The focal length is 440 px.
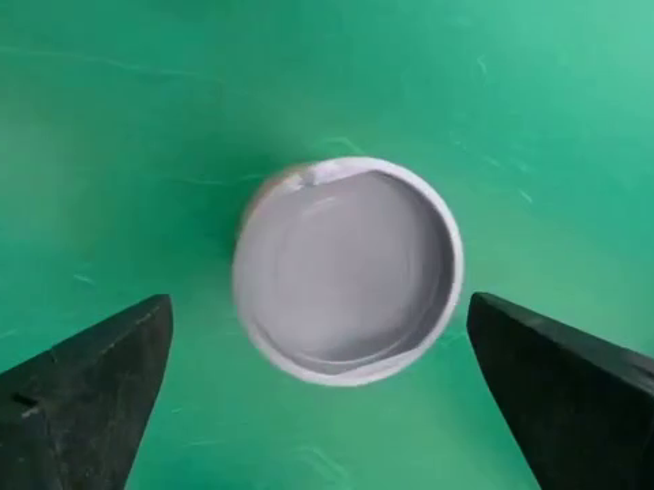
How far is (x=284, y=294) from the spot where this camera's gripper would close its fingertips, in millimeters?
24

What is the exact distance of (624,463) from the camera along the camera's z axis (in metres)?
0.069

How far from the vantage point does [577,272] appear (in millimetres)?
200

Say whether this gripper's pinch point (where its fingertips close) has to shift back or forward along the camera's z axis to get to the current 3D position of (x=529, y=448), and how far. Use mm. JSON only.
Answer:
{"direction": "back", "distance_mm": 19}

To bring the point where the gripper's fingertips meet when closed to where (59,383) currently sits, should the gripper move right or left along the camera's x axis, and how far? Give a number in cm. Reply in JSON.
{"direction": "left", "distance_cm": 4.0}

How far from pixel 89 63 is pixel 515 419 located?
7.02 inches

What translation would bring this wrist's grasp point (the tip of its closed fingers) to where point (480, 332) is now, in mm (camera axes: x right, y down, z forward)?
(34, 2, -3)

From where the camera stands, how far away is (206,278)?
0.584 ft

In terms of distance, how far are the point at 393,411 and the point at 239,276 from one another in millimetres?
115

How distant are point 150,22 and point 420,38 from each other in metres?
0.104

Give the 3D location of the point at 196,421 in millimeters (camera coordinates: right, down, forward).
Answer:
(-56, 76, 186)

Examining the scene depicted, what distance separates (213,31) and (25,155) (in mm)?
87

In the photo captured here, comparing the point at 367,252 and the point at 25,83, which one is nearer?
the point at 367,252

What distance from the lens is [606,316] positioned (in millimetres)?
205

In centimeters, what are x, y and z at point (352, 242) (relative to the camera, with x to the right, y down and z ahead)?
(0.7, -0.1, 13.1)

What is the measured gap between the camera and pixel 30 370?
6.3 cm

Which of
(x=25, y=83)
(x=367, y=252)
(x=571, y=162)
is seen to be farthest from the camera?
(x=571, y=162)

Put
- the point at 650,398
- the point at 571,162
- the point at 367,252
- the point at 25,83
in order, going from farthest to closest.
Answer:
1. the point at 571,162
2. the point at 25,83
3. the point at 367,252
4. the point at 650,398

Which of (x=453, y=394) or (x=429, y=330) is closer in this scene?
(x=429, y=330)

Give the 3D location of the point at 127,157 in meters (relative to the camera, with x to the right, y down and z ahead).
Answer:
(-0.078, -0.034, 0.167)

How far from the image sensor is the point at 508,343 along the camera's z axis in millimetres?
95

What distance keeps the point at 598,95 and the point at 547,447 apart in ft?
0.526

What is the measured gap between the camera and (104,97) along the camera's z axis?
0.163 metres

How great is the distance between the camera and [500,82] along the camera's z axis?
7.24 inches

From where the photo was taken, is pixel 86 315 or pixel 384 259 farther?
pixel 86 315

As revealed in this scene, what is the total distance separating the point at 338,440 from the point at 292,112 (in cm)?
14.1

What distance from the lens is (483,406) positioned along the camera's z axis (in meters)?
0.204
